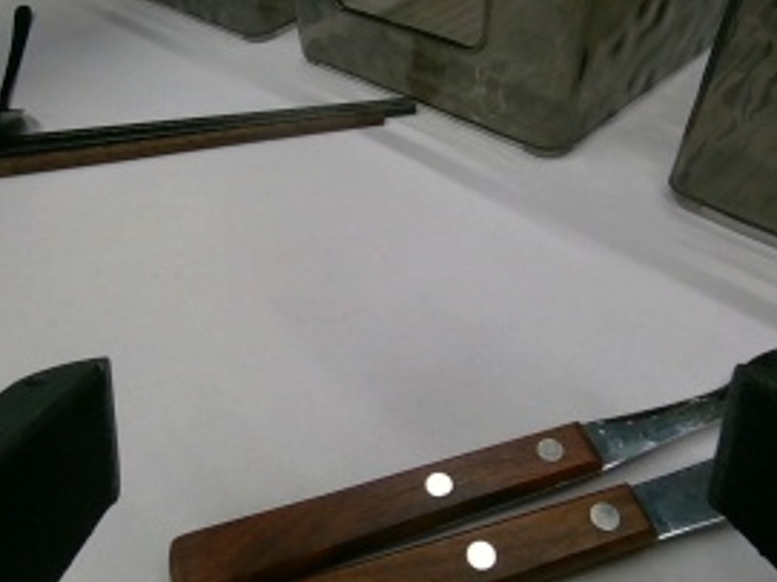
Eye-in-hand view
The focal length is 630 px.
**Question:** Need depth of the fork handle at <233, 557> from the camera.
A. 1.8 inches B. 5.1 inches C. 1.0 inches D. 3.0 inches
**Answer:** B. 5.1 inches

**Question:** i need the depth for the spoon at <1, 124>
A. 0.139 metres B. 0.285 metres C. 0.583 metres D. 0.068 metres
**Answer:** B. 0.285 metres

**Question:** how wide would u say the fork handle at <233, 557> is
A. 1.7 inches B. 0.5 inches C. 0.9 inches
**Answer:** B. 0.5 inches

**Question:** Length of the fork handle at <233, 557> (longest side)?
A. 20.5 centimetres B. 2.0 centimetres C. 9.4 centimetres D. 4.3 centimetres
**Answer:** C. 9.4 centimetres

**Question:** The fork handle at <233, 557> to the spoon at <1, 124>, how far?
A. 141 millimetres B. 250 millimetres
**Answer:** B. 250 millimetres

